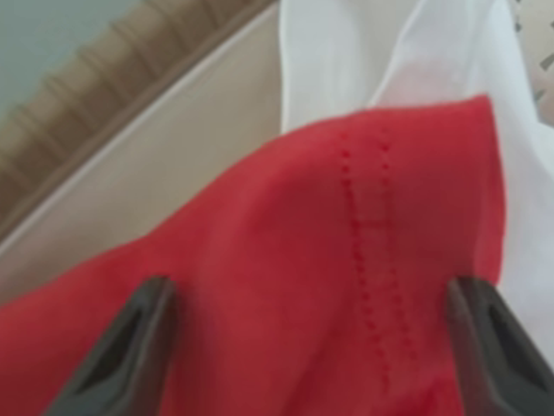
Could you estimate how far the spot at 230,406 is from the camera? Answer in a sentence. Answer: In this image, the depth of the spot at 230,406 is roughly 0.105 m.
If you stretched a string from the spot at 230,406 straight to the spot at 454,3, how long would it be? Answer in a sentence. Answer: Going straight from the spot at 230,406 to the spot at 454,3 covers 0.075 m.
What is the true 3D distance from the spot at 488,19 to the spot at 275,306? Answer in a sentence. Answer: A string stretched from the spot at 488,19 to the spot at 275,306 would measure 0.060 m.
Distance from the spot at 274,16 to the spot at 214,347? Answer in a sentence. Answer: The spot at 214,347 and the spot at 274,16 sit about 0.060 m from each other.
